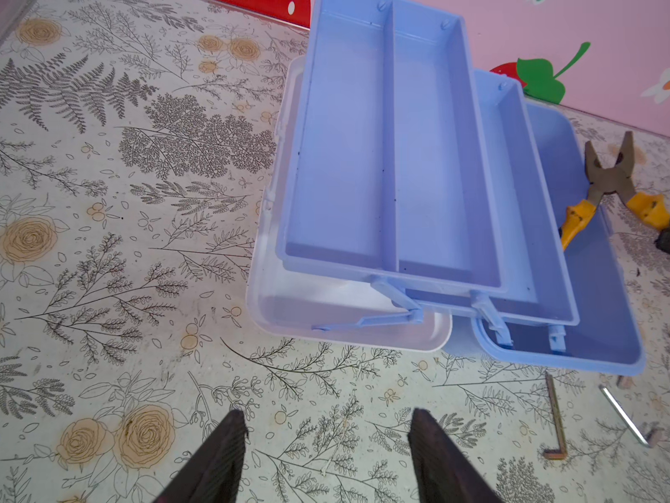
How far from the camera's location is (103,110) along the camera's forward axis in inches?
11.56

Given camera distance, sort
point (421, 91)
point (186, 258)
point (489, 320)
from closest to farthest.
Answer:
1. point (489, 320)
2. point (421, 91)
3. point (186, 258)

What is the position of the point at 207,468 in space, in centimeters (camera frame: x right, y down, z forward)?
(-3.1, 4.9, 6.5)

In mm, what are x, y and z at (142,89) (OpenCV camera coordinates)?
(-213, -167, 313)

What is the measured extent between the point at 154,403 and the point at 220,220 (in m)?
0.153

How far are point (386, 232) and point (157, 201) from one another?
22.6 cm

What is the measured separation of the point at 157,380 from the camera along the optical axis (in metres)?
0.213

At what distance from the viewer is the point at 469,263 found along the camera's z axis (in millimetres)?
178

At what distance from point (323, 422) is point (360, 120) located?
0.221m

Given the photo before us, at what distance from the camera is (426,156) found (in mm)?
206

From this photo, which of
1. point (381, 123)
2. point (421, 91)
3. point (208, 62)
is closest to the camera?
point (381, 123)

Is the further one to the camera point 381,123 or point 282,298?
point 282,298

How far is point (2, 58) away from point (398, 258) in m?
0.442

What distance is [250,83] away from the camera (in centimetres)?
34.9

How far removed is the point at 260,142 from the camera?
319mm

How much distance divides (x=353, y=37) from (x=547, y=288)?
9.53 inches

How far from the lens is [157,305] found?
23.3 centimetres

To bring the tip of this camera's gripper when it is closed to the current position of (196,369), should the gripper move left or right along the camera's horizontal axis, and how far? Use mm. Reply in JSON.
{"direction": "left", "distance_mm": 110}

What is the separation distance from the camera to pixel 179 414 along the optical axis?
0.681 feet

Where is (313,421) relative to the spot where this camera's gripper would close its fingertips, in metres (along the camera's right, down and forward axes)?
(-0.015, 0.075, 0.133)

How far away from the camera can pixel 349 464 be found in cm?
21.8

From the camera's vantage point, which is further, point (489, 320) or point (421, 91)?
point (421, 91)

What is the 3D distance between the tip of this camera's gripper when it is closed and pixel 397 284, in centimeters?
7.9

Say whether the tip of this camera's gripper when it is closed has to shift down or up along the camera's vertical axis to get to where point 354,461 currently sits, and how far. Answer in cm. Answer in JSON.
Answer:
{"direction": "down", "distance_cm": 10.3}

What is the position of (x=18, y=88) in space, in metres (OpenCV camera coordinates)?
(-0.317, -0.153, 0.283)

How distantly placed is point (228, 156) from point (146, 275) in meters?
0.139
